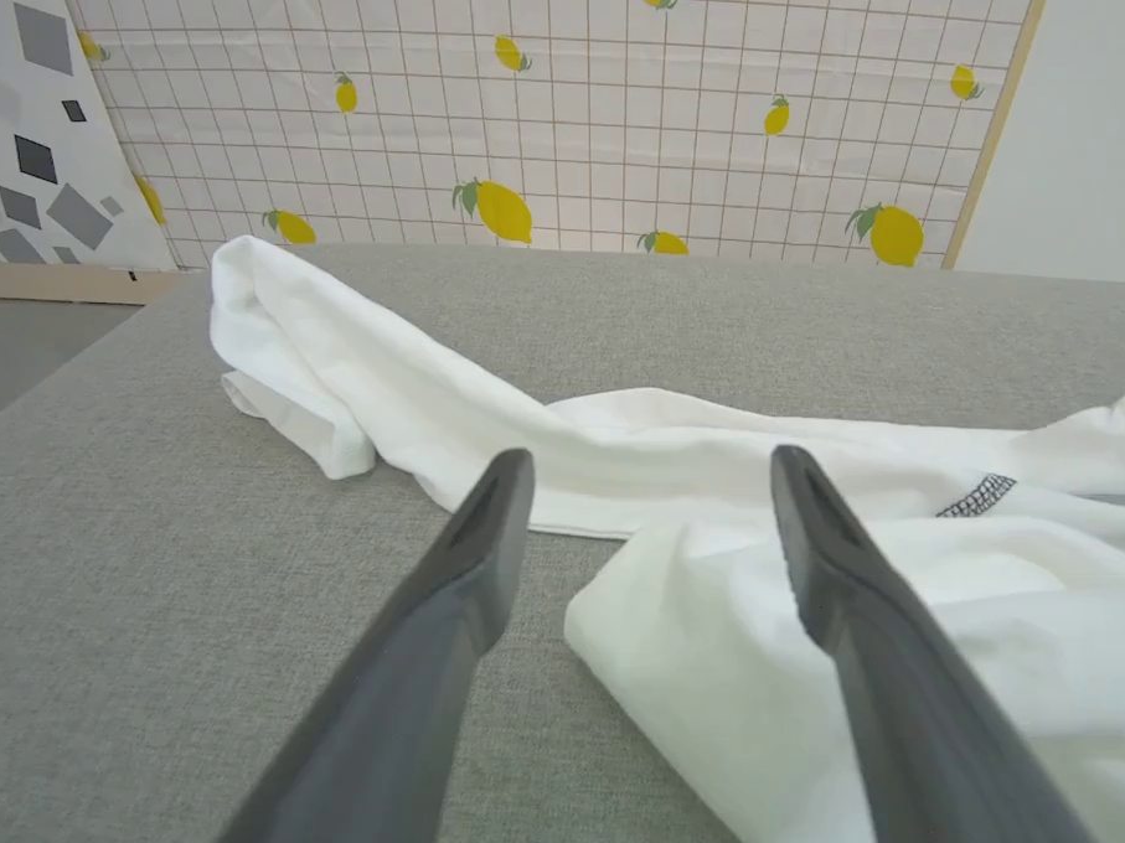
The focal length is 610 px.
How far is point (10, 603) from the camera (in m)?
0.198
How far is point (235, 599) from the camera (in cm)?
19.9
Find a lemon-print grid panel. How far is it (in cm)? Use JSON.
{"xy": [581, 125], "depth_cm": 83.8}
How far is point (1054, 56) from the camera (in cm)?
88.3
